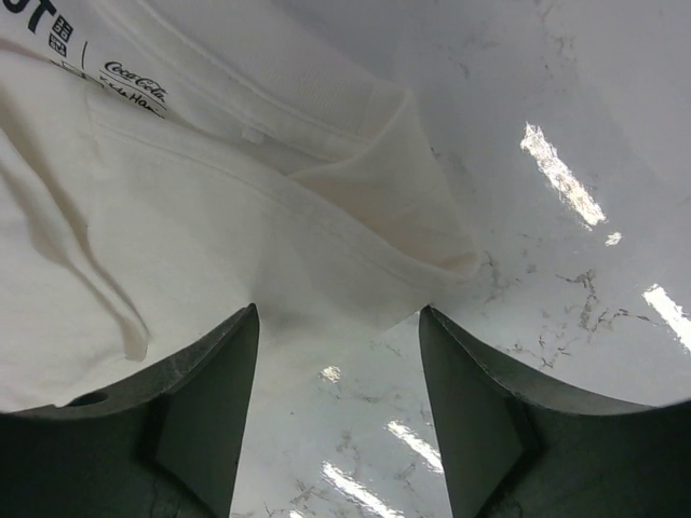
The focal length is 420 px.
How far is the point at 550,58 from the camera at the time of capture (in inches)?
4.13

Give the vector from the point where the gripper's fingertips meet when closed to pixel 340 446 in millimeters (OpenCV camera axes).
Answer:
(1, 68, 51)

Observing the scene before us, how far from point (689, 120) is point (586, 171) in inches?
0.99

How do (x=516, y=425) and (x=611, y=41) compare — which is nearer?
(x=516, y=425)

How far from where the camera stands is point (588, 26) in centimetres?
10.0

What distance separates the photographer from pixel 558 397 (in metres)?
0.073

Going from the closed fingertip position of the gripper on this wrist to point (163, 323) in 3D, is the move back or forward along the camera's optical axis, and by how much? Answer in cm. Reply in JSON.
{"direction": "forward", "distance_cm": 2.8}

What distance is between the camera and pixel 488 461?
81 millimetres

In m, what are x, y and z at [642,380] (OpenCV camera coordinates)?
(0.108, 0.043, 0.150)

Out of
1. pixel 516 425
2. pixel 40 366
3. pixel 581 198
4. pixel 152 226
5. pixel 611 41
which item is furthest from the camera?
pixel 40 366

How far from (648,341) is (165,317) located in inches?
7.10

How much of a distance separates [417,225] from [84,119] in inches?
4.21

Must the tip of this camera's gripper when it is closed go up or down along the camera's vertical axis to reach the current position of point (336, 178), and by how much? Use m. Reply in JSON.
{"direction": "up", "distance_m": 0.045}

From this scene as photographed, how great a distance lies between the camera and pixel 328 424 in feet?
0.634

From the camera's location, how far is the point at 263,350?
16.8cm

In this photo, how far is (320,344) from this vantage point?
159 mm

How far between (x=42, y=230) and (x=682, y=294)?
21.3 centimetres

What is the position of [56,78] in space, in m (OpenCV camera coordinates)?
(-0.084, -0.053, 0.122)

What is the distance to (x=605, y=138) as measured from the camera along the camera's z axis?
0.112 metres

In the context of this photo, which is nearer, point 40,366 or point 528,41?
point 528,41

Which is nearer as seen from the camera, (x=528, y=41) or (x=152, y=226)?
(x=528, y=41)

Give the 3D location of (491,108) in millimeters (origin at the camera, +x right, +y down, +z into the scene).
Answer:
(40, -41, 113)

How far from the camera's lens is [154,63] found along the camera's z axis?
0.374 feet

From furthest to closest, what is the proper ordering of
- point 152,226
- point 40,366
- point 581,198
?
point 40,366 > point 152,226 > point 581,198

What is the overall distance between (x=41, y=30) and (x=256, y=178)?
6.7cm

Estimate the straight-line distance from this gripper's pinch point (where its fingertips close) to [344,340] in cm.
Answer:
1.2

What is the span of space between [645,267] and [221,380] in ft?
0.419
